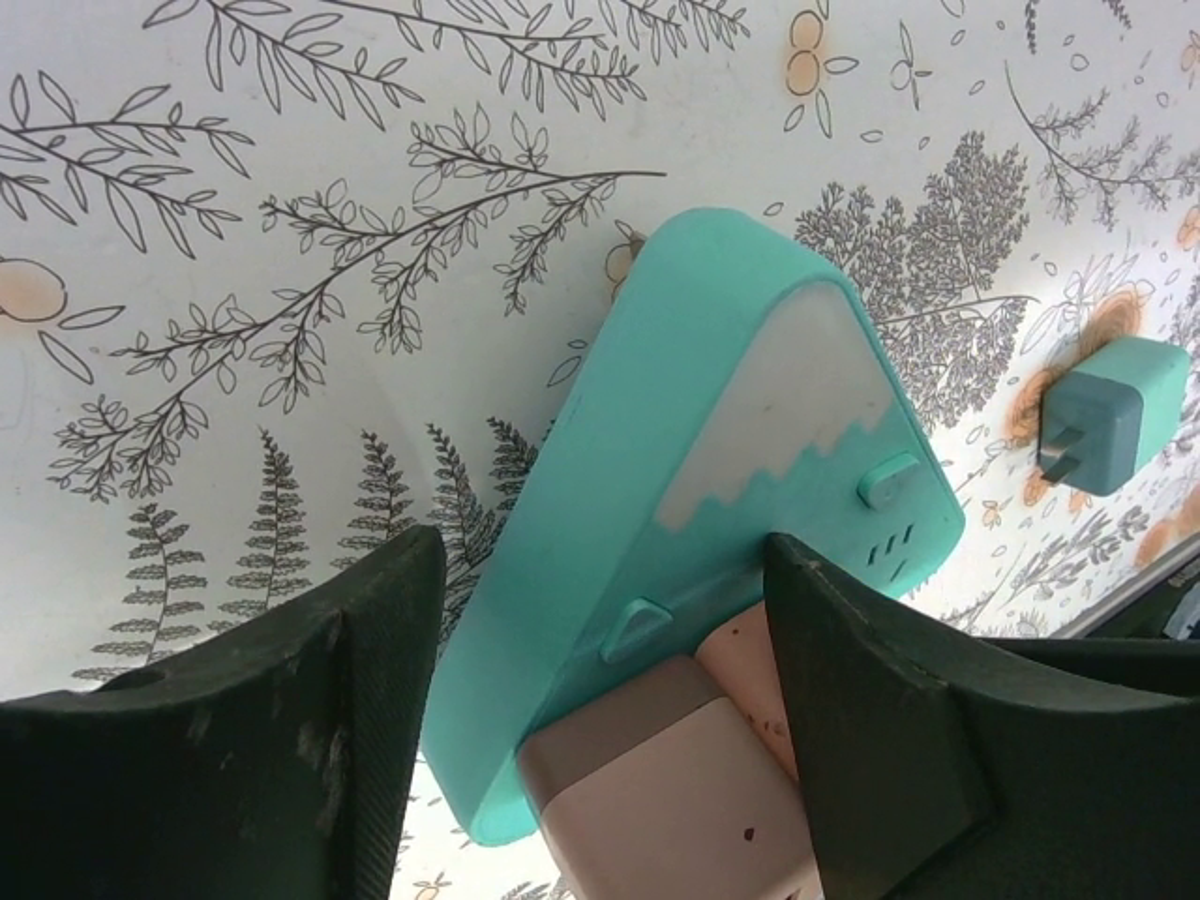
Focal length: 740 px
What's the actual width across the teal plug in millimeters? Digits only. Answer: 52
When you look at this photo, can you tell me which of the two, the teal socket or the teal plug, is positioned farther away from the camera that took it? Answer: teal plug
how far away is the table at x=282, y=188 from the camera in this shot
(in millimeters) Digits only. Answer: 118
